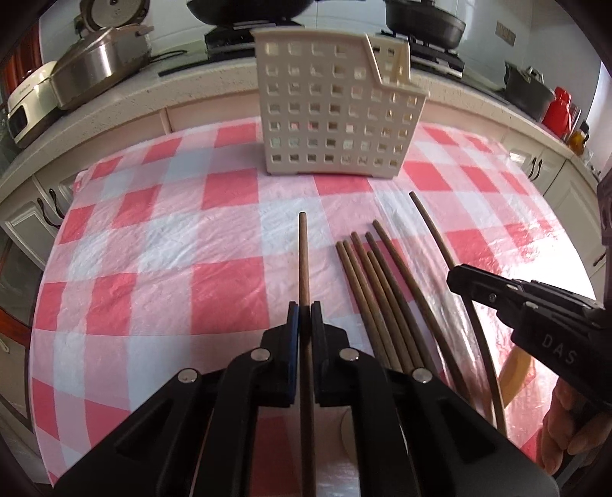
**Question:** what is distance of the spot at (479, 222) to the camera
(in cm)
**Answer:** about 21.4 centimetres

**Question:** distance from camera to the spot at (256, 174)? (in cm)
**Answer:** about 23.6 centimetres

**Question:** In this image, which is closer: the spot at (245, 279) or the spot at (145, 148)?
**Answer:** the spot at (245, 279)

**Question:** How far into the scene is the spot at (190, 324), counting from the camera? (in cm)
**Answer:** about 14.5 centimetres

**Question:** Can you tell how far the spot at (186, 73) is from the camera? (in cm)
**Answer:** about 23.2 centimetres

**Question:** Looking at this photo, what's the depth of the spot at (332, 254)? (in cm)
**Answer:** about 18.2 centimetres

